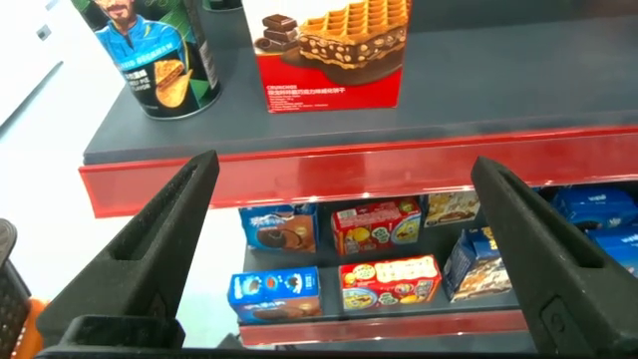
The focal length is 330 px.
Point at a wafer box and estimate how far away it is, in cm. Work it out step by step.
Pixel: (329, 43)
Opposite edges: (256, 56), (403, 56)
Span in the image = 403 - 256 = 147 px
Real span: about 9.0 cm
Depth = focal length * real span / span in the image = 330 * 9.0 / 147 = 20.2 cm
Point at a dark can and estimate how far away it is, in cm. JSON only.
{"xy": [150, 34], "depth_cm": 18.8}
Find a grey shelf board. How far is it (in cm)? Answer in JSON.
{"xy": [516, 70], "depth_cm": 25.6}
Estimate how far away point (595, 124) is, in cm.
21.5
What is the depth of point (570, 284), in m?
0.07
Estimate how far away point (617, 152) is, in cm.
21.7
